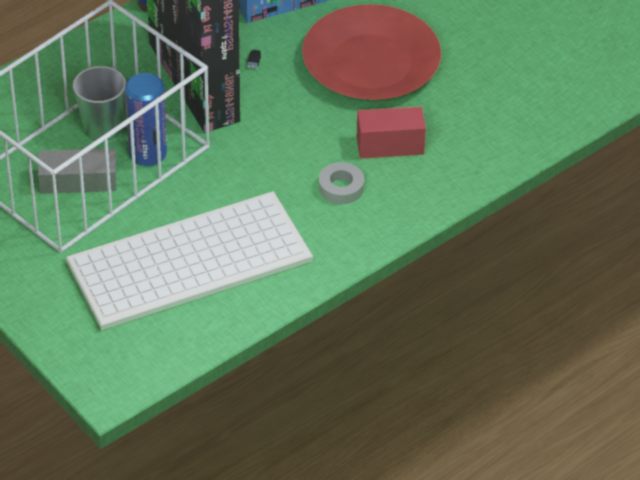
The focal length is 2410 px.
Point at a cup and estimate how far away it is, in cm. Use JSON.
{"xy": [100, 100], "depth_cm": 337.2}
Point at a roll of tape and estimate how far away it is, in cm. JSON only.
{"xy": [341, 174], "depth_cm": 331.1}
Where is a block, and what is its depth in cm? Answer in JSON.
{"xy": [390, 132], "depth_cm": 331.3}
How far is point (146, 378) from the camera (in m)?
3.076
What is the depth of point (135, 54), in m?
3.356
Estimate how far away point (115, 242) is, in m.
3.215
